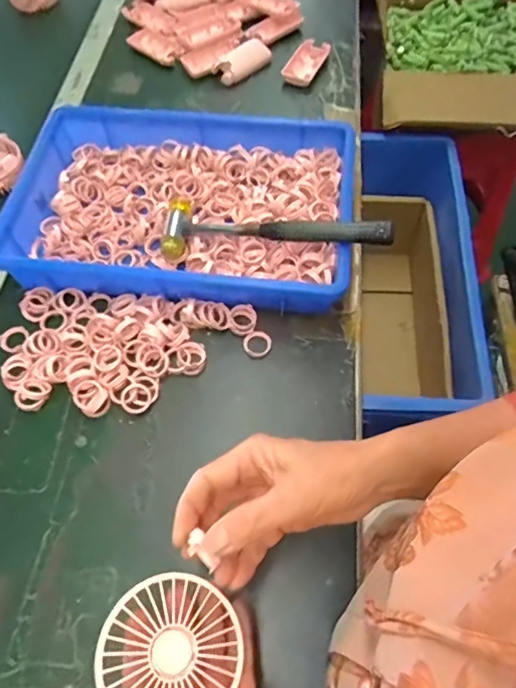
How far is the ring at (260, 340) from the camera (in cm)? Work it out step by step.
Opposite edges: (242, 344), (271, 344)
True size across the view ≈ 3.0 cm
Size in the image = 271 - 242 = 29 px
Focal length ≈ 480 px
Distance from the camera = focal length × true size / size in the image = 480 × 3.0 / 29 = 49.7 cm
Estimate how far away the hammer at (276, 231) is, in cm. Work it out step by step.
Opposite edges: (163, 231), (393, 229)
True size across the view ≈ 23.9 cm
Size in the image = √((393 - 163)² + (231 - 229)²) = 230 px
Distance from the camera = focal length × true size / size in the image = 480 × 23.9 / 230 = 49.9 cm
